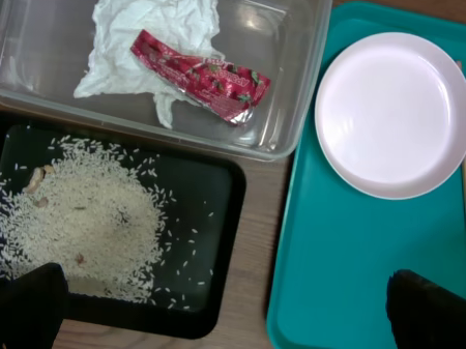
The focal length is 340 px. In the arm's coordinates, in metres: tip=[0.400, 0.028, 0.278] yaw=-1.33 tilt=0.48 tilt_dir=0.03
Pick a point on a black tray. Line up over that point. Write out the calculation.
Black tray: pixel (205, 179)
Going straight down, the gripper lands at: (201, 197)
Error right in the picture ~ 0.005 m
Error up in the picture ~ 0.019 m
Picture right, in the arm's axes = (cos(yaw), sin(yaw)) = (cos(-1.33), sin(-1.33)) = (0.238, -0.971)
Picture up, in the arm's axes = (-sin(yaw), cos(yaw)) = (0.971, 0.238)
Move = error right * picture right + error up * picture up = 0.005 * (0.238, -0.971) + 0.019 * (0.971, 0.238) = (0.020, 0.000) m
Goal = tip + move = (0.400, 0.028) + (0.020, 0.000) = (0.420, 0.028) m
Length of the move = sqrt(0.020**2 + 0.000**2) = 0.02000 m
Lined up before the move (within 0.02 m)? 0.02000 >= 0.02, so no
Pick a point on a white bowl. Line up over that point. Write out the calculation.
White bowl: pixel (395, 106)
Going straight down, the gripper lands at: (201, 197)
Error right in the picture ~ 0.224 m
Error up in the picture ~ 0.107 m
Picture right, in the arm's axes = (cos(yaw), sin(yaw)) = (cos(-1.33), sin(-1.33)) = (0.238, -0.971)
Picture up, in the arm's axes = (-sin(yaw), cos(yaw)) = (0.971, 0.238)
Move = error right * picture right + error up * picture up = 0.224 * (0.238, -0.971) + 0.107 * (0.971, 0.238) = (0.157, -0.192) m
Goal = tip + move = (0.400, 0.028) + (0.157, -0.192) = (0.557, -0.164) m
Length of the move = sqrt(0.157**2 + (-0.192)**2) = 0.248 m
Lined up before the move (within 0.02 m)? 0.248 >= 0.02, so no
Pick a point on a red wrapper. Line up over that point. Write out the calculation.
Red wrapper: pixel (229, 88)
Going straight down, the gripper lands at: (201, 197)
Error right in the picture ~ 0.025 m
Error up in the picture ~ 0.112 m
Picture right, in the arm's axes = (cos(yaw), sin(yaw)) = (cos(-1.33), sin(-1.33)) = (0.238, -0.971)
Picture up, in the arm's axes = (-sin(yaw), cos(yaw)) = (0.971, 0.238)
Move = error right * picture right + error up * picture up = 0.025 * (0.238, -0.971) + 0.112 * (0.971, 0.238) = (0.115, 0.002) m
Goal = tip + move = (0.400, 0.028) + (0.115, 0.002) = (0.515, 0.030) m
Length of the move = sqrt(0.115**2 + 0.002**2) = 0.115 m
Lined up before the move (within 0.02 m)? 0.115 >= 0.02, so no
